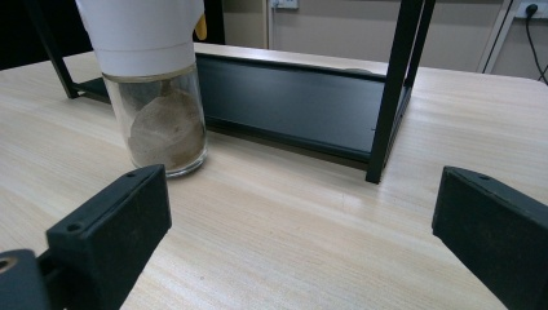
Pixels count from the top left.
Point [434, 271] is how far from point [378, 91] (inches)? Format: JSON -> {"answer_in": 12.2}
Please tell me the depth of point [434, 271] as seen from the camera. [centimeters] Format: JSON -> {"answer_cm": 18.6}
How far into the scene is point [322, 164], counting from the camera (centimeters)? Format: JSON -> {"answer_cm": 29.2}
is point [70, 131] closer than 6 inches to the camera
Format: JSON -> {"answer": false}
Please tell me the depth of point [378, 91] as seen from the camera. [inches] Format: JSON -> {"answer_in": 17.1}
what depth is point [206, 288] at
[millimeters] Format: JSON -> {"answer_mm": 176}
